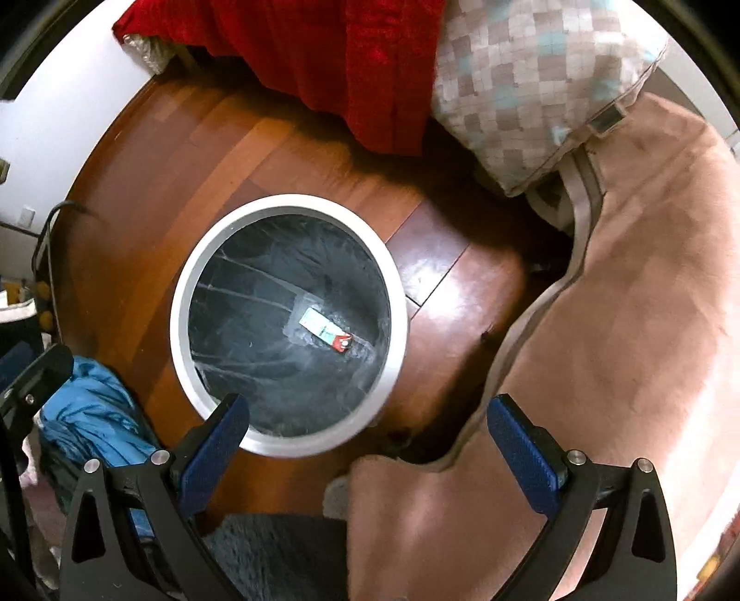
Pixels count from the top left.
what is distance of pixel (595, 263) to the camera
Spell it out. -> two hundred one millimetres
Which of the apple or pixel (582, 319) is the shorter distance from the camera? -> no apple in this image
Can you tell how far pixel (263, 457) is from the camera? Spell it out. -> four hundred ninety-four millimetres
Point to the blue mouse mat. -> no blue mouse mat in this image
In this picture, how far from the camera is the bin? Spell it out. -> two hundred fifty-six millimetres
